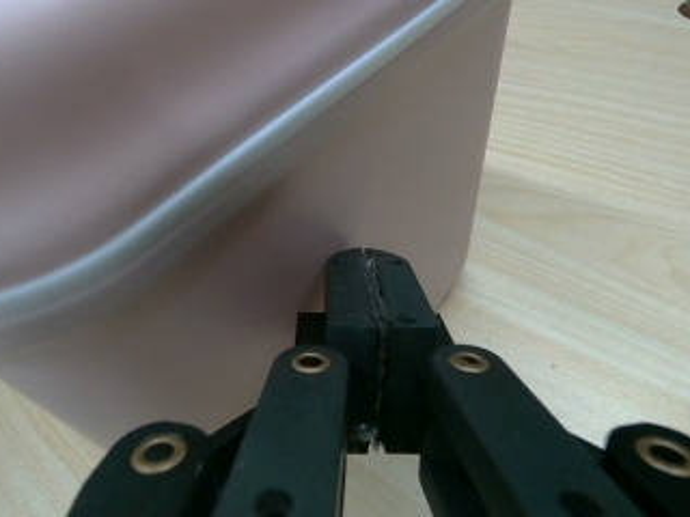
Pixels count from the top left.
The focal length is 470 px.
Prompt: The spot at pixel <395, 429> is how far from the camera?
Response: 3.1 inches from the camera.

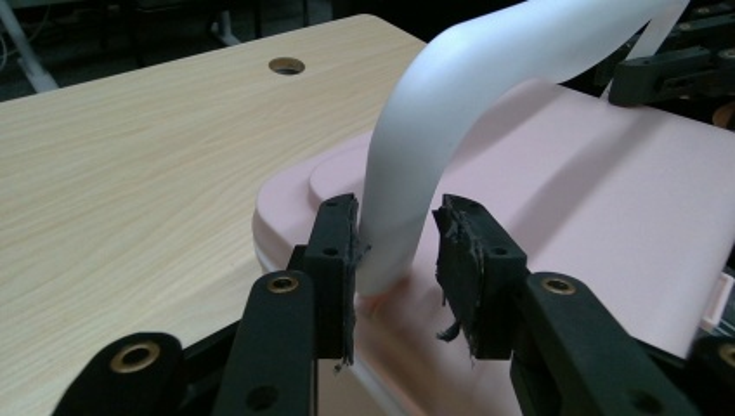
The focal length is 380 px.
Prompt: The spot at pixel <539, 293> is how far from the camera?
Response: 2.6 inches from the camera.

